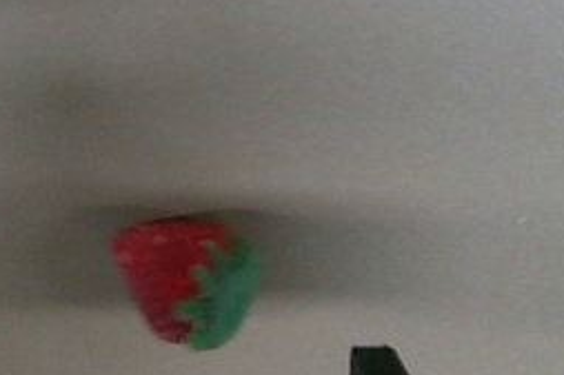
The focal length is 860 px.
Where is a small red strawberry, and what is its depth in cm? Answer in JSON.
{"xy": [189, 274], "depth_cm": 20.9}
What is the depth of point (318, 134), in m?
0.214
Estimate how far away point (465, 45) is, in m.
0.206
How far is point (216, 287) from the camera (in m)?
0.209
